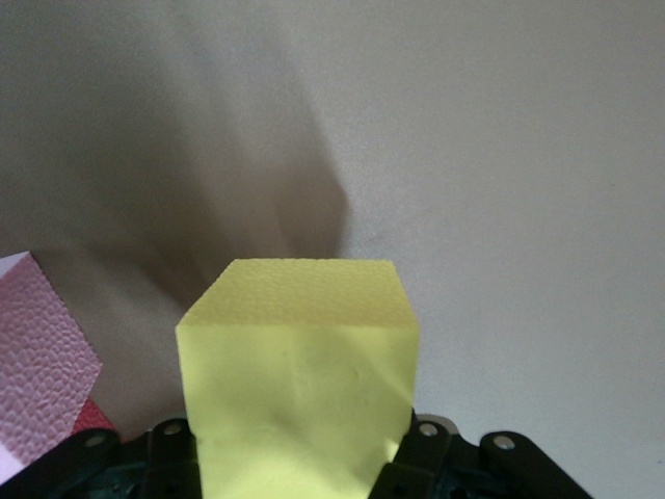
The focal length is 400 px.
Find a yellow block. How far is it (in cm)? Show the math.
Location: (298, 348)
Opposite edges: (183, 378), (414, 378)
Size in the image = 414 - 183 = 231 px
Physical size ~ 6.0 cm
Distance from the camera = focal length * physical size / size in the image = 400 * 6.0 / 231 = 10.4 cm
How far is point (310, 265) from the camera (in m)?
0.150
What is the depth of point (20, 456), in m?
0.124
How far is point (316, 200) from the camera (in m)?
0.169
